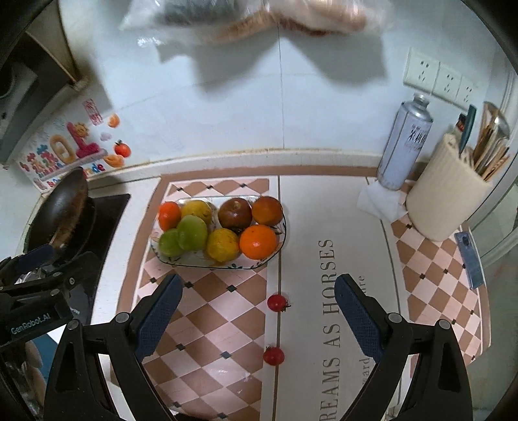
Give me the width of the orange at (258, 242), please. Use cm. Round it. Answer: 6 cm.
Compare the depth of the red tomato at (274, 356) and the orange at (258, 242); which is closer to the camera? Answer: The red tomato.
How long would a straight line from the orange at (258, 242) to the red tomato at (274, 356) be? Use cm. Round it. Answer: 18 cm.
